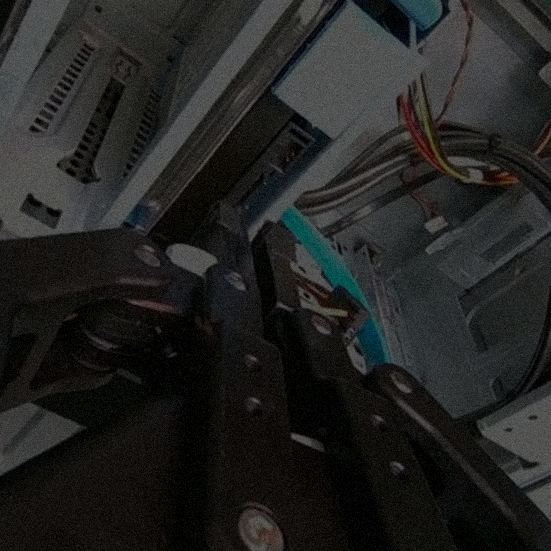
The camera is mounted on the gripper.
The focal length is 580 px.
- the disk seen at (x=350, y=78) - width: 2.6 centimeters.
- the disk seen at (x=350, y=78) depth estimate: 13.5 centimeters.
